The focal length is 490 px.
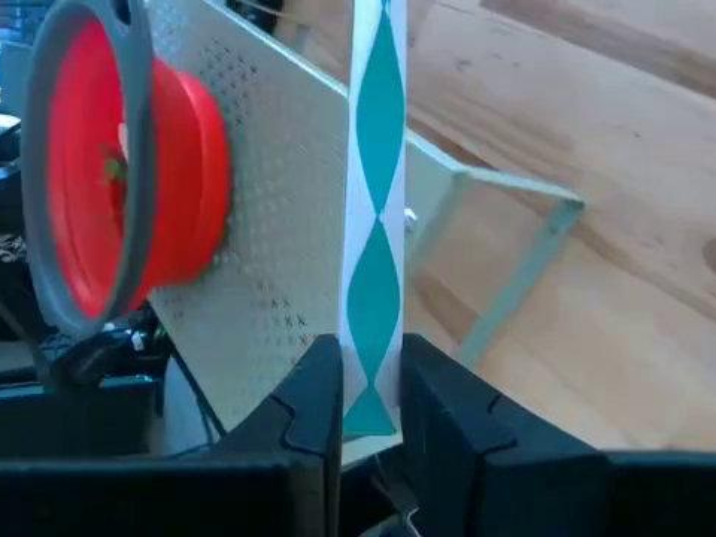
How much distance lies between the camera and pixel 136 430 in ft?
9.281

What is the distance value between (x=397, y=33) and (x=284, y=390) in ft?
0.220

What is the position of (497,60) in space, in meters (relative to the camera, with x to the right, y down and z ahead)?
(0.096, -0.144, 0.340)

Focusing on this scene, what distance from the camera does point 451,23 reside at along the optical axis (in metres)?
0.362

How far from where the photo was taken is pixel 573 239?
0.314 meters

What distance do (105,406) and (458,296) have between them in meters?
2.799

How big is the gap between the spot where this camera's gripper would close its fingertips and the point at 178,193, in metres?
0.177

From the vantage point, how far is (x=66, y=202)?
1.145ft

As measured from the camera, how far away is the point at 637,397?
294 mm

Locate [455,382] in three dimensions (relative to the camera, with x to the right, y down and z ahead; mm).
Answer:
(16, 19, 80)

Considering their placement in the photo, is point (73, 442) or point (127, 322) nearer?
point (127, 322)

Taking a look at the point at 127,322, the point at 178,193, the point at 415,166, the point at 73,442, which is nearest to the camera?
the point at 415,166

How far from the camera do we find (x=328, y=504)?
0.065 metres

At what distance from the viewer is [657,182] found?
0.281 meters

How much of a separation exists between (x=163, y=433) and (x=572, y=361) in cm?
293.0

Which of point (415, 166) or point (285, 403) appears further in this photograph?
point (415, 166)

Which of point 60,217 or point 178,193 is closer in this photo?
point 178,193

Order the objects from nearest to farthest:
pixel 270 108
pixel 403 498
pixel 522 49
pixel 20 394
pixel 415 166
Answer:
pixel 415 166 → pixel 270 108 → pixel 522 49 → pixel 403 498 → pixel 20 394

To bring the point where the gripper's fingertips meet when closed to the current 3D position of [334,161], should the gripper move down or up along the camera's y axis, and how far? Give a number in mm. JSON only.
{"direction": "up", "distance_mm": 71}

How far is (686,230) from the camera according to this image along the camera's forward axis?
27.3 cm

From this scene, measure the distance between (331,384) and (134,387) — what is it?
2.997m

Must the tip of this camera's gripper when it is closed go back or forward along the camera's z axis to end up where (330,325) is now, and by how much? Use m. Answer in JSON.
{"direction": "forward", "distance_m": 0.139}

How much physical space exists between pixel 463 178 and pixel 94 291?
0.262m

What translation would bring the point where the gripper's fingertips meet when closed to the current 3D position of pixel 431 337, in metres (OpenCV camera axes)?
(0.055, 0.037, 0.282)

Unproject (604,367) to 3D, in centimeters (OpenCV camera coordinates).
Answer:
(15.1, 6.1, 30.6)

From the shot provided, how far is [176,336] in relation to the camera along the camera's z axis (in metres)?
0.364

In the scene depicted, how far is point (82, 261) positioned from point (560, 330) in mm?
335
